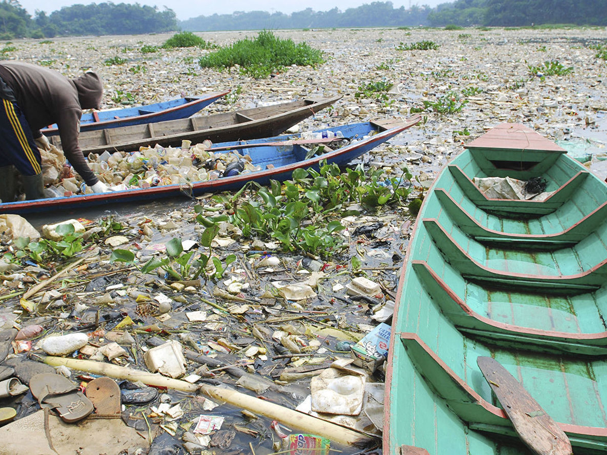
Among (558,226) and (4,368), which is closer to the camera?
(4,368)

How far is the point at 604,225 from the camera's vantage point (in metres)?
3.24

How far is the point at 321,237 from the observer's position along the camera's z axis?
4.02m

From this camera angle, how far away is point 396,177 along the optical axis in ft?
19.7

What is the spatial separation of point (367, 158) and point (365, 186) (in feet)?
6.06

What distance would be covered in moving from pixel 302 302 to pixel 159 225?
7.17 feet

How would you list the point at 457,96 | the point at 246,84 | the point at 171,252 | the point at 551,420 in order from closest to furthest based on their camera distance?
1. the point at 551,420
2. the point at 171,252
3. the point at 457,96
4. the point at 246,84

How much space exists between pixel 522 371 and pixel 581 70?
571 inches

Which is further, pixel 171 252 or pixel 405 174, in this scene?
pixel 405 174

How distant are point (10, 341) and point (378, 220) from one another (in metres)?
3.51

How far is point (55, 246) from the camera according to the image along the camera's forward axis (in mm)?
3854

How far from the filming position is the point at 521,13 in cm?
5957

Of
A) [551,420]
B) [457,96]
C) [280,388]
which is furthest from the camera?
[457,96]

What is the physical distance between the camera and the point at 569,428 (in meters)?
1.91

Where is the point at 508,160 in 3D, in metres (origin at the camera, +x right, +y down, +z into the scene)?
(2.21, -0.73, 4.75)

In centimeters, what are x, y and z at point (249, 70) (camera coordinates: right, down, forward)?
(-170, -489, 1335)

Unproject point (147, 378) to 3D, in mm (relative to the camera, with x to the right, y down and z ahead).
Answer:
(-922, 891, 2509)

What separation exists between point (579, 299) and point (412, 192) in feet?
8.98

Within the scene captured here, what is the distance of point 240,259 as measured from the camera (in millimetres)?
3981

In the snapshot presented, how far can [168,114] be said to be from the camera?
310 inches

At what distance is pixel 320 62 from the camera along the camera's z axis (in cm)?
1553

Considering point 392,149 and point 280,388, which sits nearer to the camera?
point 280,388

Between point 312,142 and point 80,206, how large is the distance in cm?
314
